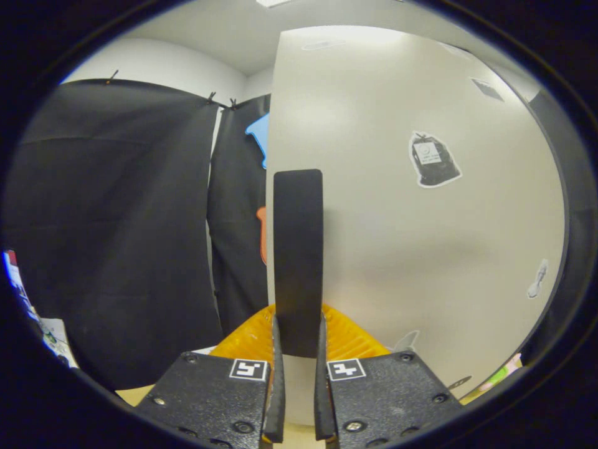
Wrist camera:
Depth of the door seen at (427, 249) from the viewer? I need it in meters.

0.130 m

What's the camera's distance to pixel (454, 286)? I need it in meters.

0.120 m

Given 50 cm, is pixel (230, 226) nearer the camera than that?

no

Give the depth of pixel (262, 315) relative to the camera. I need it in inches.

4.8 in

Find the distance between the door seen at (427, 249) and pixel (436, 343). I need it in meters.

0.106 m

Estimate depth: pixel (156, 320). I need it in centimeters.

56.9 cm

